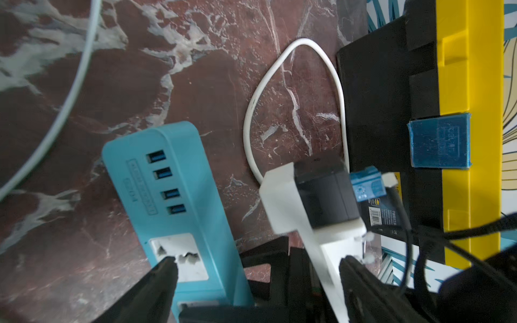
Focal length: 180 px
length of the light-blue power strip (cm) ... 10.9
lens-to-light-blue power strip distance (cm) ... 9.7
